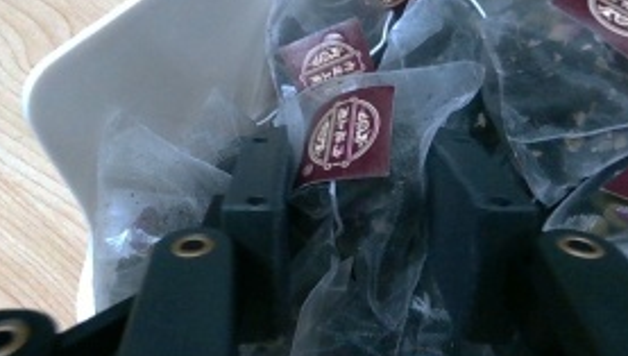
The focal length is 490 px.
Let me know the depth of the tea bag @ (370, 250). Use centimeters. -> 8.4 centimeters
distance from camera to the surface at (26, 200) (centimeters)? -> 20.6 centimeters
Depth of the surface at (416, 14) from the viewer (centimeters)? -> 9.9 centimeters
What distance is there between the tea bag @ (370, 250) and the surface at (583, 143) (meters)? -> 0.045 meters
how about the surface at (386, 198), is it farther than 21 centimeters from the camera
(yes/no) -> no
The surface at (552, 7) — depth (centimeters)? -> 8.5 centimeters
